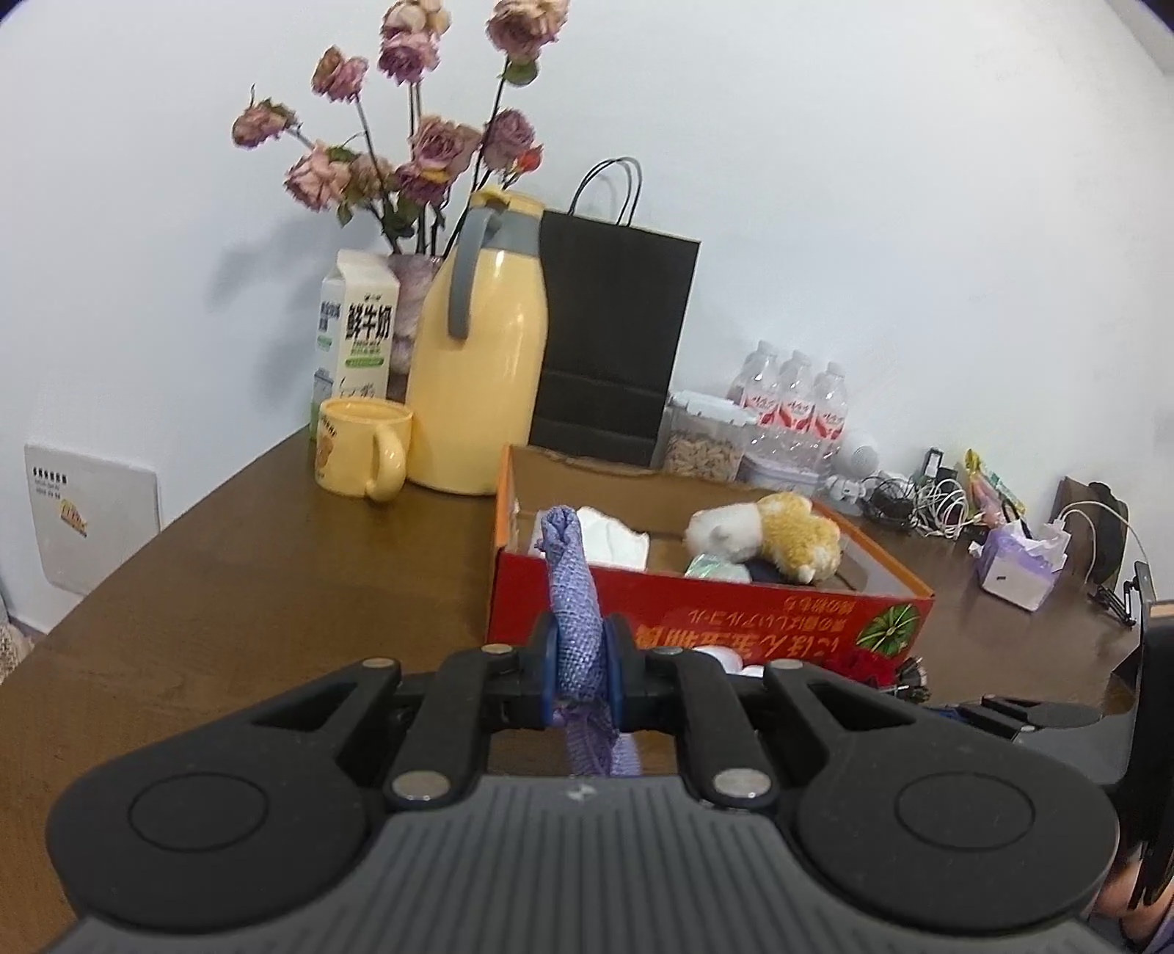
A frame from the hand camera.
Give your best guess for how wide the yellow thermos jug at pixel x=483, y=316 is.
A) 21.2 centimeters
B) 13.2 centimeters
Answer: B)
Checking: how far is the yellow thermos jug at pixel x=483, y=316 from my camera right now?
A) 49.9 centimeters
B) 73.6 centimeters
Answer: A)
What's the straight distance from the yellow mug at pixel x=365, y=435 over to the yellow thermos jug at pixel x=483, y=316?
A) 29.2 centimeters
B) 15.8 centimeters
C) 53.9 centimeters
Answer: B)
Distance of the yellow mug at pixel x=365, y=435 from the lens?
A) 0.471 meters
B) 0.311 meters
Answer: A)
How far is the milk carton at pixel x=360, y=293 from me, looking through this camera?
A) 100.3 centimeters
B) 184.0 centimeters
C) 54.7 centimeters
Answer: C)
